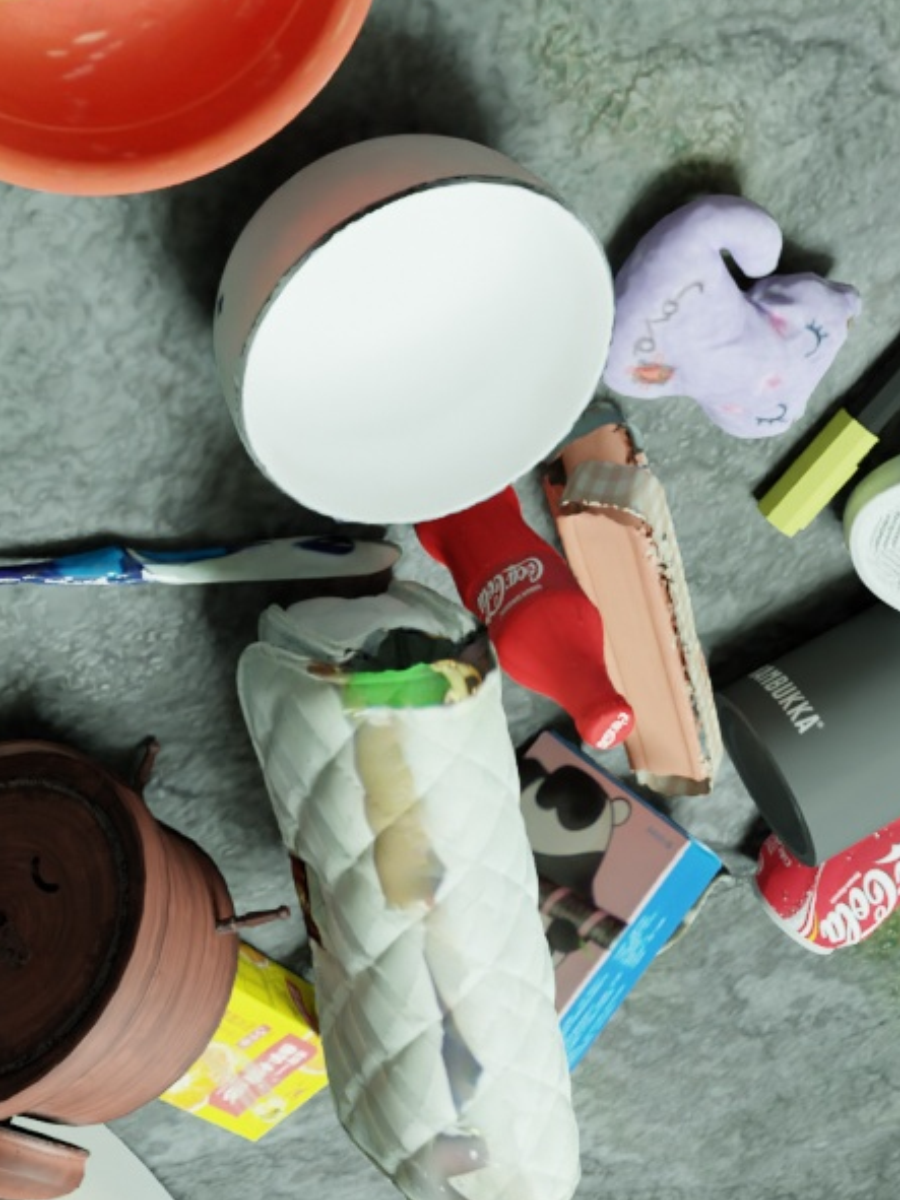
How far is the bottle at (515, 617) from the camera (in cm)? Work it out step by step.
Edges: (465, 509), (618, 745)
Physical size ≈ 9.0 cm
Size in the image = sqrt((618 - 465)^2 + (745 - 509)^2) = 281 px
Focal length ≈ 1860 px
Distance = focal length * physical size / size in the image = 1860 * 9.0 / 281 = 59.6 cm
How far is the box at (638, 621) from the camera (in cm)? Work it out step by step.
Edges: (584, 415), (697, 795)
Physical size ≈ 14.9 cm
Size in the image = sqrt((697 - 584)^2 + (795 - 415)^2) = 396 px
Distance = focal length * physical size / size in the image = 1860 * 14.9 / 396 = 70.0 cm
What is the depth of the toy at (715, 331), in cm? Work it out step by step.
Edges: (743, 197), (624, 398)
Physical size ≈ 7.8 cm
Size in the image = sqrt((743 - 624)^2 + (398 - 197)^2) = 234 px
Distance = focal length * physical size / size in the image = 1860 * 7.8 / 234 = 62.0 cm
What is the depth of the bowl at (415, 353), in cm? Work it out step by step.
Edges: (212, 330), (612, 330)
Physical size ≈ 11.4 cm
Size in the image = 612 - 212 = 400 px
Distance = focal length * physical size / size in the image = 1860 * 11.4 / 400 = 53.0 cm
